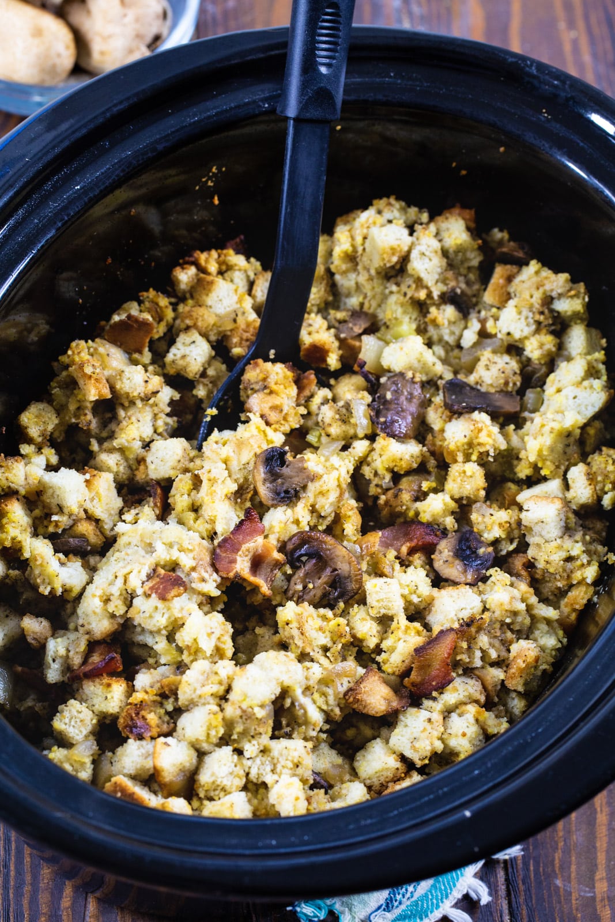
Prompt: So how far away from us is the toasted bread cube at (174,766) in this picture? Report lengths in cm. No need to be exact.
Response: 45 cm

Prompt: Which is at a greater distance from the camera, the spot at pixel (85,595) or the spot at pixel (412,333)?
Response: The spot at pixel (412,333)

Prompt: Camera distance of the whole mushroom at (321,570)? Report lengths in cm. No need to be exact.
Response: 50 cm

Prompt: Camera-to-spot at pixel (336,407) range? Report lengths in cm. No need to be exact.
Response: 54 cm

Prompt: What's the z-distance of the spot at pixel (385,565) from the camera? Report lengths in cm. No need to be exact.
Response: 51 cm

